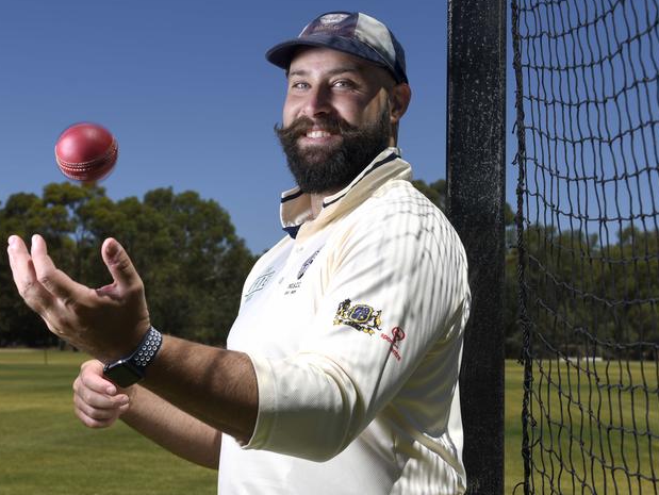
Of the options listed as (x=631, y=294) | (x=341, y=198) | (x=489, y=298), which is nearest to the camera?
(x=341, y=198)

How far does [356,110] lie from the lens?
253cm

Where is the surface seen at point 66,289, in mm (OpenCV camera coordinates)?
(-413, 65, 1384)

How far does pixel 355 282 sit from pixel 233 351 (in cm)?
31

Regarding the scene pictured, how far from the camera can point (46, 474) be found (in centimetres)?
1032

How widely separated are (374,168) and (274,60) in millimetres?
642

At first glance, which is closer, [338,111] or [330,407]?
[330,407]

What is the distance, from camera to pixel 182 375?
1517 millimetres

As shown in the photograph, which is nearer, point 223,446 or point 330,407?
point 330,407

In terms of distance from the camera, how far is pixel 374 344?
1.71 metres

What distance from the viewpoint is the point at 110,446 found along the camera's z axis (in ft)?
41.2

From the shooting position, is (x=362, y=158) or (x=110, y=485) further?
(x=110, y=485)

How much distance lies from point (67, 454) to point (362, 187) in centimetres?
1074

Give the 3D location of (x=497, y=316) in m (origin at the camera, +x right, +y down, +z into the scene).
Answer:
(0.55, 0.23, 2.89)

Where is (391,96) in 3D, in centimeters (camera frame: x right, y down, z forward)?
(19, -46, 270)

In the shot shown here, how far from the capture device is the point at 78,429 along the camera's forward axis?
48.5ft

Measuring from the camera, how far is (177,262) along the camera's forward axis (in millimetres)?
74940

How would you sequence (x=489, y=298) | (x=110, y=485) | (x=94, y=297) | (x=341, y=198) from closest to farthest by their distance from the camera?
(x=94, y=297) → (x=341, y=198) → (x=489, y=298) → (x=110, y=485)

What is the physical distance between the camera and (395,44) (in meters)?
2.63

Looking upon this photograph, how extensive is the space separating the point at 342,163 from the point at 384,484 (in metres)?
0.96

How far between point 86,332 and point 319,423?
46cm

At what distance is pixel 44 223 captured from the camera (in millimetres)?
66024

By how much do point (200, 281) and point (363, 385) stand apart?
7381 centimetres
